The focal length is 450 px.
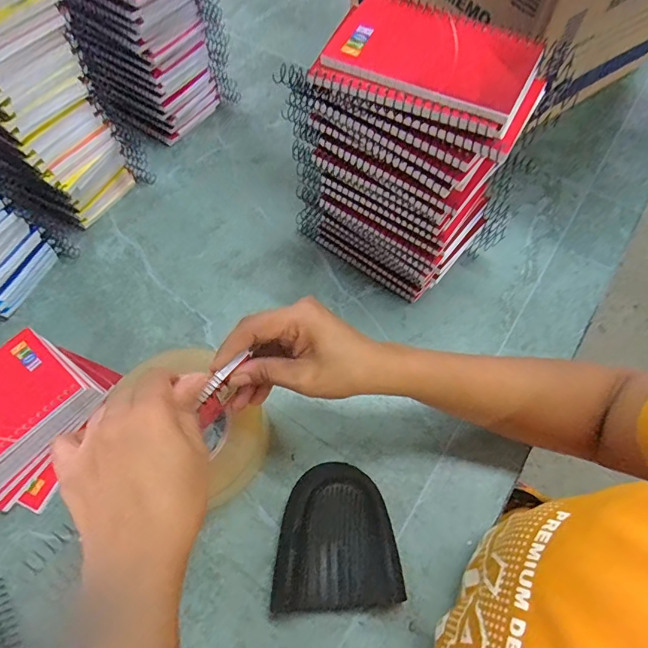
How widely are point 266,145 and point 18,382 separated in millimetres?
379

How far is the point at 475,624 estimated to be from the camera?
247 millimetres

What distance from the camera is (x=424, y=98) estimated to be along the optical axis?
0.955 ft

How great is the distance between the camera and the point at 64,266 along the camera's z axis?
1.632ft

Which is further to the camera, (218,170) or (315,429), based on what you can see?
(218,170)

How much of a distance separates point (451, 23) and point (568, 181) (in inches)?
11.75

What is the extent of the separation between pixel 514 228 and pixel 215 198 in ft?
1.12

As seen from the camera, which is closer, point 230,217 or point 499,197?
point 499,197

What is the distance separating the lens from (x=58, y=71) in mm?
428

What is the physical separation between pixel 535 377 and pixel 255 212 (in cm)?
34.8

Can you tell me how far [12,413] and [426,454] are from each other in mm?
343

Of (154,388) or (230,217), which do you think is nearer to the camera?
(154,388)

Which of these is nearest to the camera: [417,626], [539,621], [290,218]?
[539,621]

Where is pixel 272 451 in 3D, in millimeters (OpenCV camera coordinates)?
(-46, 114, 400)

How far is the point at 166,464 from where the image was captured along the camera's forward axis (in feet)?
0.74

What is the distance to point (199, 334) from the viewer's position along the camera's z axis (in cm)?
45.6

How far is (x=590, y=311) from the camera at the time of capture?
46.7 cm

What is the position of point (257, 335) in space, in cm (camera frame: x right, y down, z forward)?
(-4.3, 0.8, 29.4)

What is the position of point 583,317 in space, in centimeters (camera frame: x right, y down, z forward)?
(26.9, -0.6, 46.3)

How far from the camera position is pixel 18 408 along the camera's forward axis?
360mm

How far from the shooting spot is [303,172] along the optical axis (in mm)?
427

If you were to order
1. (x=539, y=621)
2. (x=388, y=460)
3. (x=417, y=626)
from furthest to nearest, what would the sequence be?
(x=388, y=460), (x=417, y=626), (x=539, y=621)

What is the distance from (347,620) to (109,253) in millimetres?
429
